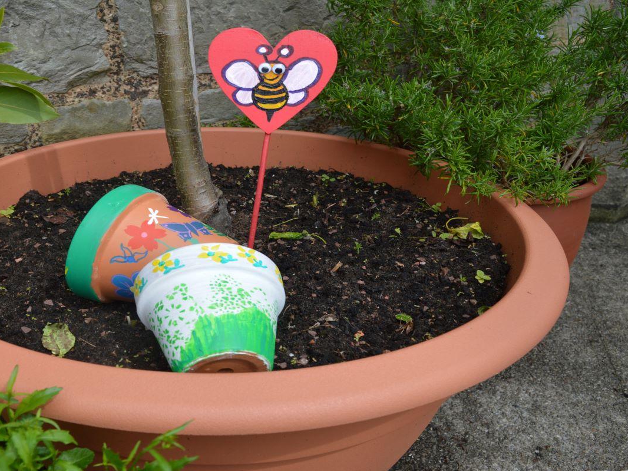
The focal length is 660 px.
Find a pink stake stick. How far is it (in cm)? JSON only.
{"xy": [258, 190], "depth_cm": 60.1}
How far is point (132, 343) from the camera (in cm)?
52.8
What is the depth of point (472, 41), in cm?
68.0
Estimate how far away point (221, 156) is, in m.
0.80
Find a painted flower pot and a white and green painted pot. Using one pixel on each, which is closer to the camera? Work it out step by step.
Painted flower pot: pixel (128, 241), depth ≈ 53.2 cm
White and green painted pot: pixel (211, 306), depth ≈ 45.7 cm
Comparison: 45.7 < 53.2
Closer to the camera: white and green painted pot
